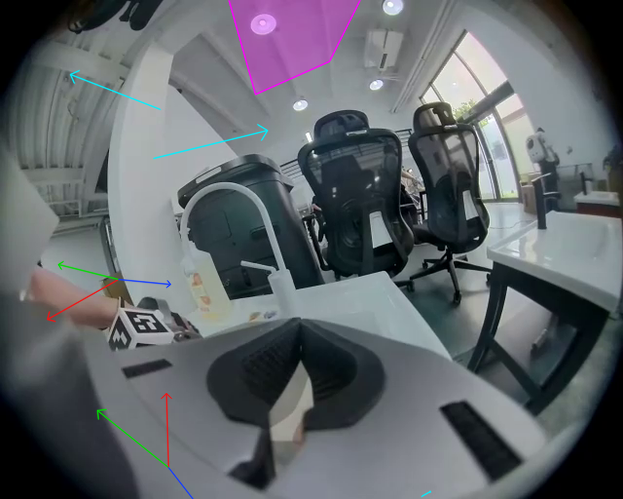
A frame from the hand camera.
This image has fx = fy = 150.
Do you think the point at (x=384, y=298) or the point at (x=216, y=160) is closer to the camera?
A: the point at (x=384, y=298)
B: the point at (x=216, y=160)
A
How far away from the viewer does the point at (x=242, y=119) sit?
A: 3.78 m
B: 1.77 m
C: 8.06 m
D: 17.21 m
A
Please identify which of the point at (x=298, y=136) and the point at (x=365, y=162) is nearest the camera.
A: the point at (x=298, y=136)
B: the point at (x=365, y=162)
B
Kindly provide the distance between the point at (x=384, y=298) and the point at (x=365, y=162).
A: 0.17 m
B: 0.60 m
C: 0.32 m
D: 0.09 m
B
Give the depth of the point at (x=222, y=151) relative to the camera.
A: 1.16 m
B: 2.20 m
B
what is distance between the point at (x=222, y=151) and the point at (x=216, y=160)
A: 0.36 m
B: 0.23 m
A
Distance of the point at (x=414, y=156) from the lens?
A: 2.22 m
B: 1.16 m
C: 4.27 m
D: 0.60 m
D
